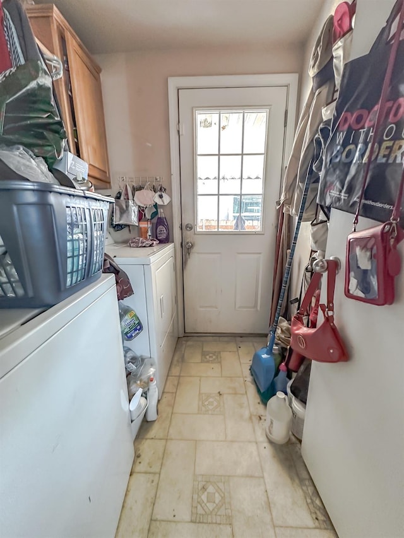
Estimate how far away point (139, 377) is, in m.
1.258
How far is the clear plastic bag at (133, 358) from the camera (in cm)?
132.4
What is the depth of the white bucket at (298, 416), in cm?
118.6
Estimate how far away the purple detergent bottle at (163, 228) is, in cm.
196.0
